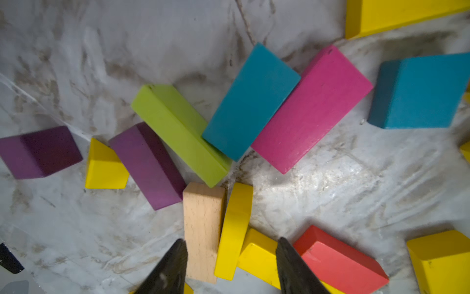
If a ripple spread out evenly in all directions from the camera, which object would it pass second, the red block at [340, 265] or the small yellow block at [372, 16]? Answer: the red block
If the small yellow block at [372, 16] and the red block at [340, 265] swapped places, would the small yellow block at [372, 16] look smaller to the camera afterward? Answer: yes
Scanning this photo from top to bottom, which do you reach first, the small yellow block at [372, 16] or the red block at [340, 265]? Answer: the small yellow block
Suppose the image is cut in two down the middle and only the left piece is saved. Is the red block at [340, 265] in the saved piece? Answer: no
